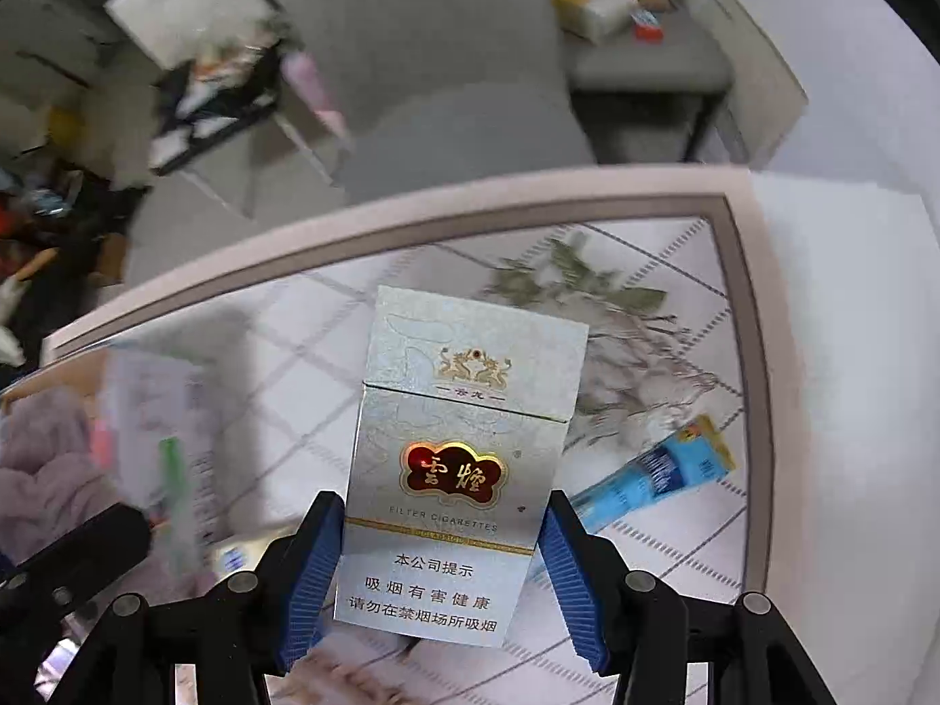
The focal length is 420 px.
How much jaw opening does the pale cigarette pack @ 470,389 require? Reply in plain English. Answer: My estimate is 54 mm.
